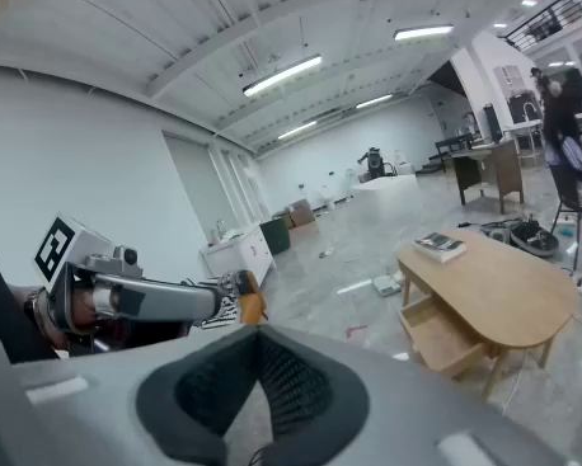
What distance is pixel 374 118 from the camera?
5114mm

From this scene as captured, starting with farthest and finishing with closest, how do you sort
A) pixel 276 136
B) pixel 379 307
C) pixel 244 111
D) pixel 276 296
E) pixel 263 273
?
pixel 276 136, pixel 244 111, pixel 263 273, pixel 276 296, pixel 379 307

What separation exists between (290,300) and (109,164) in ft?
7.17

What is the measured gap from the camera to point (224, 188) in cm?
352.0

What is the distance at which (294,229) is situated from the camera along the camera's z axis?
5314 mm

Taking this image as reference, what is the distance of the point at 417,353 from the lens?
0.60m

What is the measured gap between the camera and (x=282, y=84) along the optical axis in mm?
3068

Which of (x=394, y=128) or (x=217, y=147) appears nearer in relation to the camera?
(x=217, y=147)

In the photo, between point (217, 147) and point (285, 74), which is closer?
point (285, 74)

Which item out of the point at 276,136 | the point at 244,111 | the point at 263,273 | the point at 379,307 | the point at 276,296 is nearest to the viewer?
the point at 379,307

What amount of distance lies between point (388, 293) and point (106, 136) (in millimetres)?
2822

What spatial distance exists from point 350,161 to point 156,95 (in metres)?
5.05

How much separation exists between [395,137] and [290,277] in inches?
213.58

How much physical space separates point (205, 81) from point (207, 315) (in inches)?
121.35

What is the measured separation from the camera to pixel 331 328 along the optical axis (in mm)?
1403

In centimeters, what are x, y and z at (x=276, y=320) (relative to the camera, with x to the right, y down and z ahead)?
(-12.3, 83.5, 173.6)

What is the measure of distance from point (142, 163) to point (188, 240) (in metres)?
0.97

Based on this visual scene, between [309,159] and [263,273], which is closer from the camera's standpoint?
[263,273]

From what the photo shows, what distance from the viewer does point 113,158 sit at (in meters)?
1.19

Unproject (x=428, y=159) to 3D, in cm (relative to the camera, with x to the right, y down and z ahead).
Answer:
(438.3, -225.3, 530.7)

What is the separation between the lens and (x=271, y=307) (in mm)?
1976

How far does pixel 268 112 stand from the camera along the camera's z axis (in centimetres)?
403.4

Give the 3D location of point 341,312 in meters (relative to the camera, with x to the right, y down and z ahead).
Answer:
(0.426, 0.658, 1.532)
